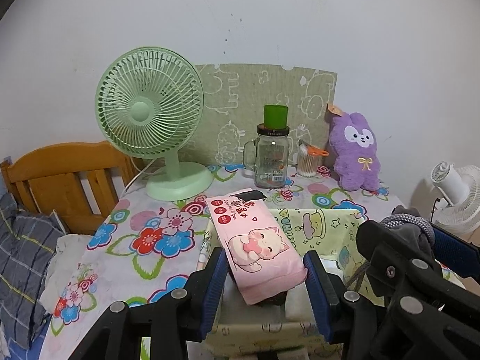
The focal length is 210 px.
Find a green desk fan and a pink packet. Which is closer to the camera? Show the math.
Green desk fan: at (150, 93), depth ≈ 28.4 cm
Pink packet: at (266, 265), depth ≈ 11.0 cm
Depths: 11.0 < 28.4
Closer: pink packet
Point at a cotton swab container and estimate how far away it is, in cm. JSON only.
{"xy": [310, 156], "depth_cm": 52.9}
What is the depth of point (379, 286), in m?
0.089
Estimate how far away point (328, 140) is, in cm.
59.9
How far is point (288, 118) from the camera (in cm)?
56.0
